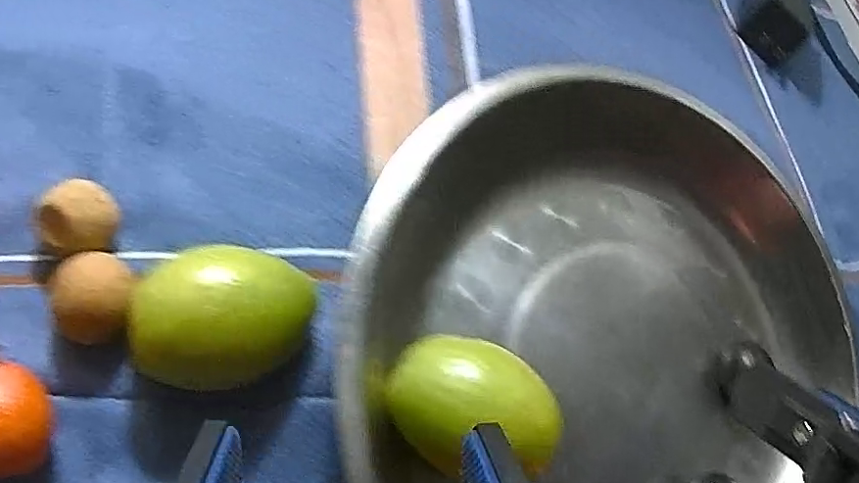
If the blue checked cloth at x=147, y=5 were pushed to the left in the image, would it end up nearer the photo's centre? no
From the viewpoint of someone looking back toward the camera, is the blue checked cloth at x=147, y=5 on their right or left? right
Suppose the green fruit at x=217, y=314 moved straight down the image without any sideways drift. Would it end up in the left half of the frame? yes
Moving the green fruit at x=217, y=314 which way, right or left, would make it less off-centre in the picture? right
